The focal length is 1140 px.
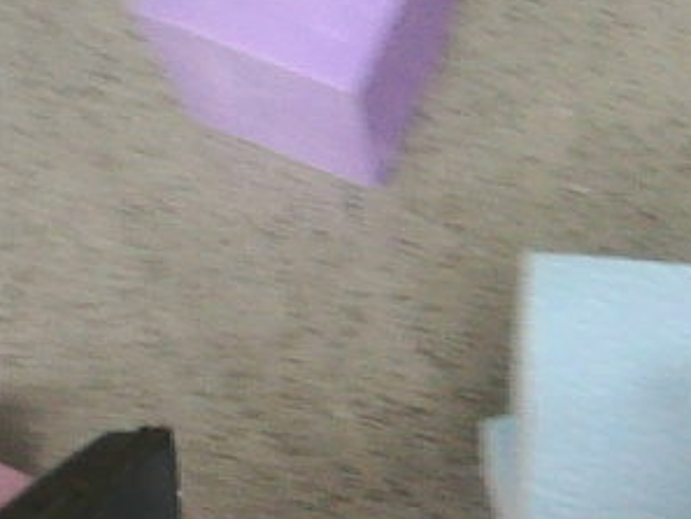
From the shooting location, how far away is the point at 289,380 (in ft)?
1.017

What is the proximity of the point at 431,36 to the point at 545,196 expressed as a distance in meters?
0.056

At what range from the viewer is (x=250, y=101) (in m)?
0.303

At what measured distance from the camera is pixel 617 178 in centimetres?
32.0

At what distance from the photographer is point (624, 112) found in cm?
32.7

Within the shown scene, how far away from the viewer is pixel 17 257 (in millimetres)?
330

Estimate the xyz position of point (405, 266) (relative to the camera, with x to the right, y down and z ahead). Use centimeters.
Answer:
(1.7, 0.2, 31.7)

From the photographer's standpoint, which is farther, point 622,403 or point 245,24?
point 245,24

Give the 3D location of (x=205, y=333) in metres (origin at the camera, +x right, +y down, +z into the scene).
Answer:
(-0.037, 0.020, 0.317)

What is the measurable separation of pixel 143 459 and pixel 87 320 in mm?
223

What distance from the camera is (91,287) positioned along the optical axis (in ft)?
1.065

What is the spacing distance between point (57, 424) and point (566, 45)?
0.178 metres

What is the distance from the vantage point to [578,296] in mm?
187

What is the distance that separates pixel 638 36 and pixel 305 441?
0.154m

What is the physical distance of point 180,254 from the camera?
0.325 meters

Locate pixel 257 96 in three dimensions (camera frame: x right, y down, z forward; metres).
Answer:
(-0.022, -0.042, 0.297)

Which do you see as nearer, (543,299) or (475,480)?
(543,299)

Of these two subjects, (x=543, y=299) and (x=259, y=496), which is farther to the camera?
(x=259, y=496)

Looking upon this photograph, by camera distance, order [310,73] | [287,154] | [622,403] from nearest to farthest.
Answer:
[622,403]
[310,73]
[287,154]

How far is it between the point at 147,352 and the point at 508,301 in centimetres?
9.8

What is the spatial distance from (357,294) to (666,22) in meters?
0.126

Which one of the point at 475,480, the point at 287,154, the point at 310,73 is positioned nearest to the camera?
the point at 310,73

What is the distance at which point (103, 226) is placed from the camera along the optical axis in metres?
0.330
